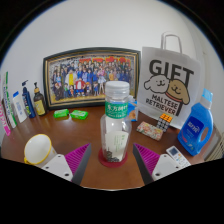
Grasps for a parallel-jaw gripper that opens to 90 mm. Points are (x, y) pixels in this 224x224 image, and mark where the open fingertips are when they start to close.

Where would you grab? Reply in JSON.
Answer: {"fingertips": [[80, 121], [90, 113]]}

